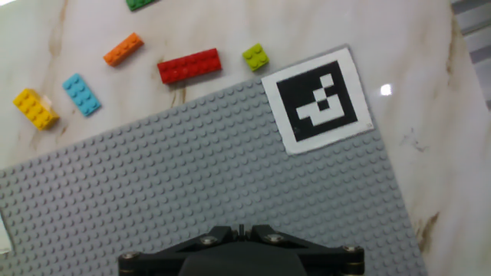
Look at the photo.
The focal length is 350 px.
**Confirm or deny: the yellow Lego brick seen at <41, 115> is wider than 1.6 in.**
no

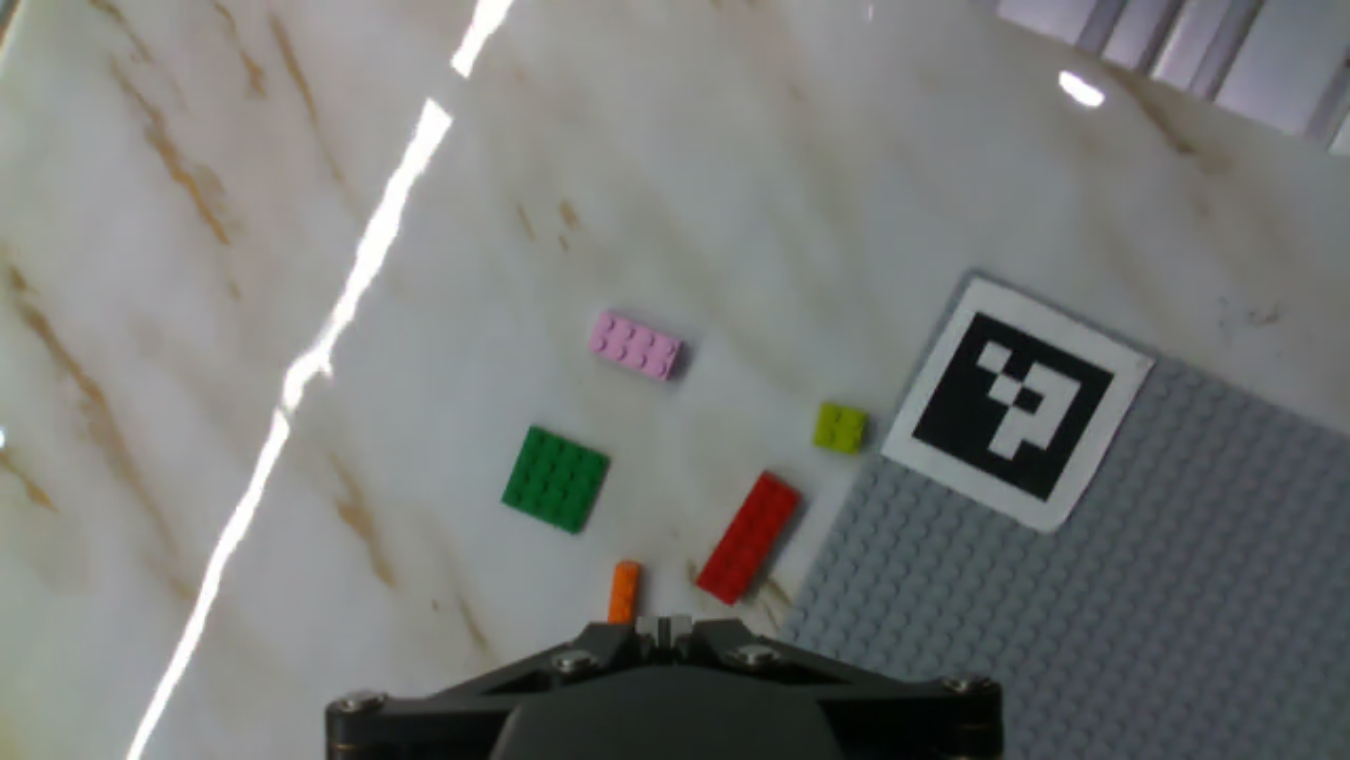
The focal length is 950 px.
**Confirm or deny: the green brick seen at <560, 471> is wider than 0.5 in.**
yes

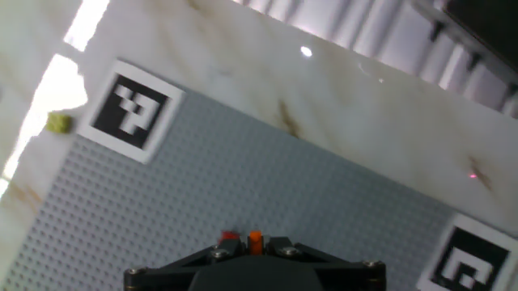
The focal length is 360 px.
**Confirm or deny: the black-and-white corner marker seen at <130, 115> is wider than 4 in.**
no

